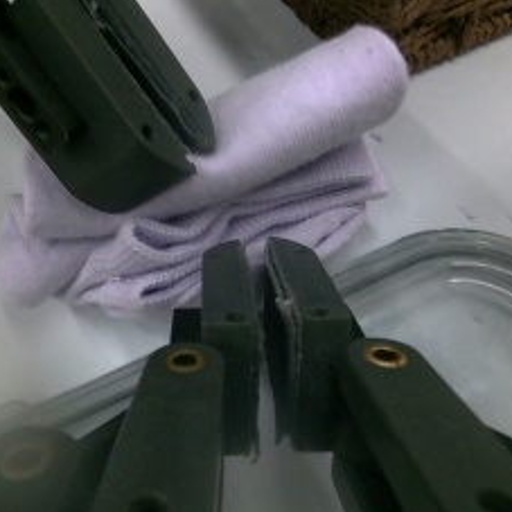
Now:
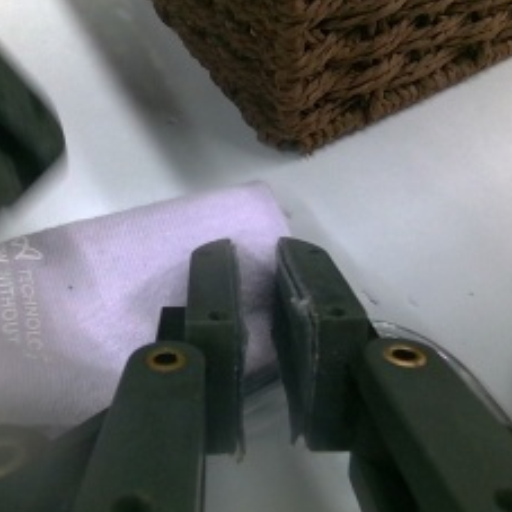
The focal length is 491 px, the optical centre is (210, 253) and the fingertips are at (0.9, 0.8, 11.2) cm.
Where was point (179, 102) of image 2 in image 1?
[261, 38]
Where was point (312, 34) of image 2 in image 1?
out of view
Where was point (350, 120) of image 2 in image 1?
[441, 48]
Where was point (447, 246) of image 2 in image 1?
out of view
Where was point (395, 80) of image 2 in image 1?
[491, 5]
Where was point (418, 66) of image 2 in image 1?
out of view
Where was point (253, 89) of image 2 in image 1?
[347, 14]
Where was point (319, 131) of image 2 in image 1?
[410, 57]
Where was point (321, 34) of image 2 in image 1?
out of view
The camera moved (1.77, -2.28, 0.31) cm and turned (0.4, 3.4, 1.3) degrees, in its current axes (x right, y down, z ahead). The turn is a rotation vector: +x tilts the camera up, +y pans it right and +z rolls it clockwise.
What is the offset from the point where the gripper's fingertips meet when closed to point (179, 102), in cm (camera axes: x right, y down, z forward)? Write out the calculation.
Same point in image 1: (261, 38)
Lens distortion: small
Corrected for the turn = (261, 38) rotated by (-0.4, -3.4, -1.3) degrees = (227, 42)
Disparity in y = 42 − 102 = -60 px
Pixels from centre = 42 − 253 = -211 px
Depth = (focal length × move down − pixels from centre × move ahead) ÷ disparity = (491 × (-2.28) − (-211) × 0.31) ÷ (-60) = (-1119.48 − (-65.41)) ÷ (-60) = -1054.07 ÷ (-60) = 17.6 cm
Right of the camera = (x − centre x) × depth ÷ focal length = (179 − 210) × 17.6 ÷ 491 = -1.1 cm
Down from the camera = (y − centre y) × depth ÷ focal length = (102 − 253) × 17.6 ÷ 491 = -5.4 cm
Offset = (right, down, depth) − fingertips = (-1.1, -5.4, 17.6) − (0.9, 0.8, 11.2) = (-2.0, -6.2, 6.4) cm
Would closing now pinch that exact spot? no
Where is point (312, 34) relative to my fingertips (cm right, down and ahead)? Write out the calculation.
Same point in image 1: out of view, so can't triangulate
Depth ≈ 12.1 cm
Right of the camera = (x − centre x) × depth ÷ focal length = (312 − 210) × 12.1 ÷ 491 = 2.5 cm
Down from the camera = (y − centre y) × depth ÷ focal length = (34 − 253) × 12.1 ÷ 491 = -5.4 cm
Offset = (right, down, depth) − fingertips = (2.5, -5.4, 12.1) − (0.9, 0.8, 11.2) = (1.6, -6.2, 0.9) cm
Would closing now pinch that exact spot? no
